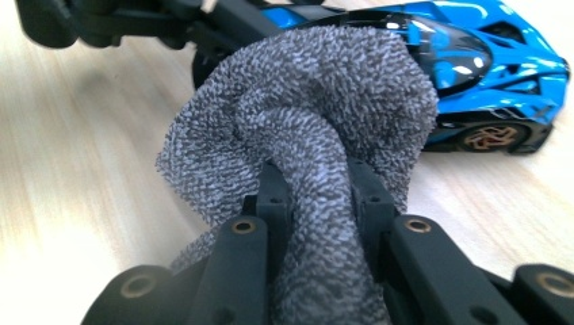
Prompt: I'd like to know the distance between the spot at pixel (341, 49) and the bunched grey knitted cloth located at (318, 87). In inches, please. Just the number.
Response: 0.5

Prompt: Where along the depth axis is the spot at pixel (483, 182), counting from the camera? In inches, please. Just the number.
Response: 4.6

Prompt: Tell me how far into the scene the spot at pixel (478, 174) sits, measured from the camera. In inches, please. Just the number.
Response: 4.7

Prompt: Find the depth of the bunched grey knitted cloth located at (318, 87). In inches, please. Just the number.
Response: 3.2

Prompt: From this vantage point, how far off is the spot at pixel (341, 49)? In inches, please. Just the number.
Response: 3.1

